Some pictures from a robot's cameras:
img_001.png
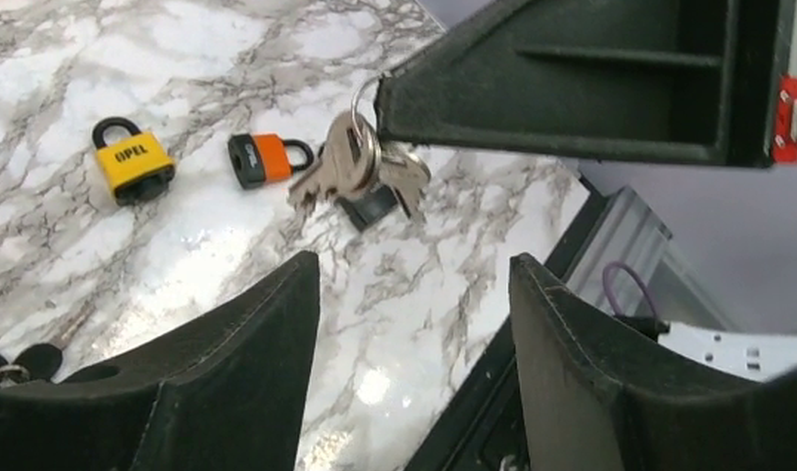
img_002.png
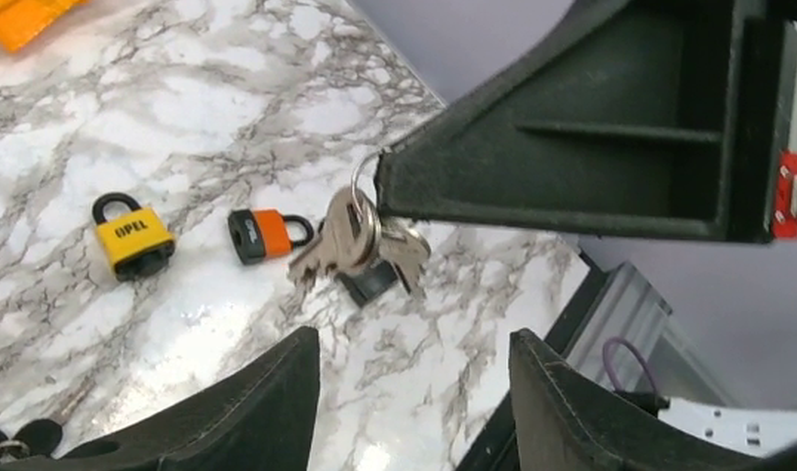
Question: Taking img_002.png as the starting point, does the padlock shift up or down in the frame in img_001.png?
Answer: Up

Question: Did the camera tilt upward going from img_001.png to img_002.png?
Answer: Yes

